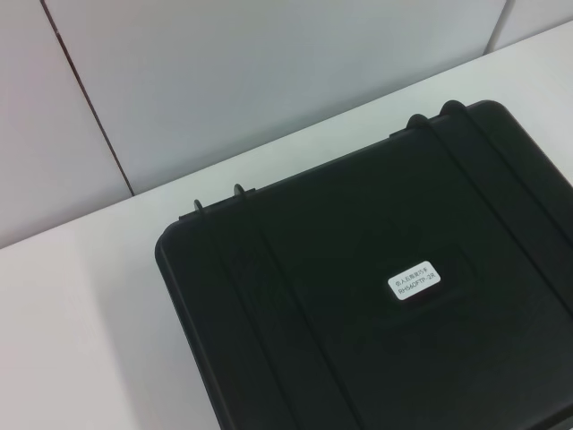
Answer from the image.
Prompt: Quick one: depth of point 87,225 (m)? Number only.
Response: 0.326

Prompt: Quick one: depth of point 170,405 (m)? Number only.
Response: 0.280

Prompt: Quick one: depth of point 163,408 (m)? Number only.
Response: 0.279

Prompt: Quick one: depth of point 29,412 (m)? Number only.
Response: 0.278

